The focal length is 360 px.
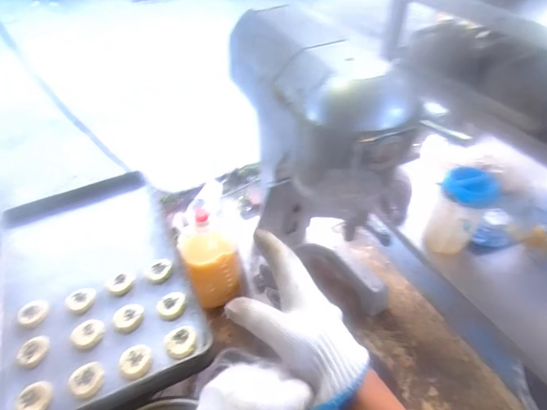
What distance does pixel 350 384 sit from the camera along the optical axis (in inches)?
12.85

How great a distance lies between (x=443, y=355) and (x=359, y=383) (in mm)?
724

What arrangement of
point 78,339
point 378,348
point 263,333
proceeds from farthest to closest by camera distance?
1. point 378,348
2. point 78,339
3. point 263,333

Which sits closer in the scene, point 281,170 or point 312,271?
point 281,170

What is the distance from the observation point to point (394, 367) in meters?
0.96

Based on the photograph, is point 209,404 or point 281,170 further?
point 281,170

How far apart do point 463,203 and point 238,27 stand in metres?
0.68

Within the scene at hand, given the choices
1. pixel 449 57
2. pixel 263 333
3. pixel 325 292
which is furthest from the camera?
pixel 325 292

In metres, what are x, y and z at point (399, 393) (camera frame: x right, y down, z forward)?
(0.310, 0.466, 0.931)

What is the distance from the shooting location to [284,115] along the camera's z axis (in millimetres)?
927

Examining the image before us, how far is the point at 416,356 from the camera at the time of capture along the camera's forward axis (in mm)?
956

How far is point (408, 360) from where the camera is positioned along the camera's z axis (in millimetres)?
959

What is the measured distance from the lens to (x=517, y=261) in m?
0.97

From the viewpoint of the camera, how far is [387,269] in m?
1.19

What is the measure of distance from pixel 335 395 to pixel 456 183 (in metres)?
0.76

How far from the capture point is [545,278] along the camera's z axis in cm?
94.0

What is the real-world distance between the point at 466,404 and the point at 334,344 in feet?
2.38

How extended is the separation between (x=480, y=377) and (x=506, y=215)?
0.47 metres

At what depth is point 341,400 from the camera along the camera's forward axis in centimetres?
32.0

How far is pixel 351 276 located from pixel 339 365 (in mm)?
751

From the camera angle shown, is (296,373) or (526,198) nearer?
(296,373)

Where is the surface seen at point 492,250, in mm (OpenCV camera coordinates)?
(565, 119, 999)

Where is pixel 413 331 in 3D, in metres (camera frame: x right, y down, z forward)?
(0.360, 0.330, 0.979)
